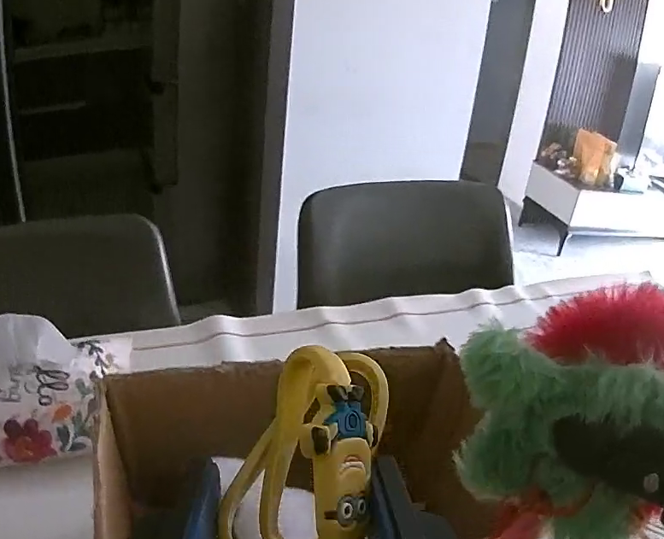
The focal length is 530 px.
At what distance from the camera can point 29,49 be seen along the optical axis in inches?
99.80

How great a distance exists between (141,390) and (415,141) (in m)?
1.392

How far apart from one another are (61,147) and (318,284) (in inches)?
111.33

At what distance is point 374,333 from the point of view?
2.012 ft

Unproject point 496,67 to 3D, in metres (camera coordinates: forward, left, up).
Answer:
(2.999, -1.025, 1.277)

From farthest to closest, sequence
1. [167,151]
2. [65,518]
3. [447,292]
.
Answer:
[167,151]
[447,292]
[65,518]

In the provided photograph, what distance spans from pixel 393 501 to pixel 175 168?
1.587 meters

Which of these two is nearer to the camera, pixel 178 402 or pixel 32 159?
pixel 178 402

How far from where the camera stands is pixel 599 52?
98.83 inches

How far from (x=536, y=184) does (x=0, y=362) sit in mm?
2787

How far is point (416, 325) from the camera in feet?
2.098

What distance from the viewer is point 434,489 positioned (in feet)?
1.213

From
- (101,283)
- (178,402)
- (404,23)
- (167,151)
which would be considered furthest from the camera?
(167,151)

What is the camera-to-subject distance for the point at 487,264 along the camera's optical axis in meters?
0.802

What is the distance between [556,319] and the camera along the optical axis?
14.1 centimetres

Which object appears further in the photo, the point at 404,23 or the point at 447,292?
the point at 404,23

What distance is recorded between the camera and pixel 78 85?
272.7 centimetres

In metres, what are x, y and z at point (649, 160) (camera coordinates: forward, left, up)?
(2.997, -2.115, 0.789)

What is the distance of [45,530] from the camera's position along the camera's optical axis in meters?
0.331

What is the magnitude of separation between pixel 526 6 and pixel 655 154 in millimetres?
1304

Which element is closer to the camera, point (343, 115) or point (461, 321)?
point (461, 321)

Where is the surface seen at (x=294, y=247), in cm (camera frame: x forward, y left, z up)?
(157.1, 11.2, 6.7)

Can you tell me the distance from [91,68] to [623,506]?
3235 mm
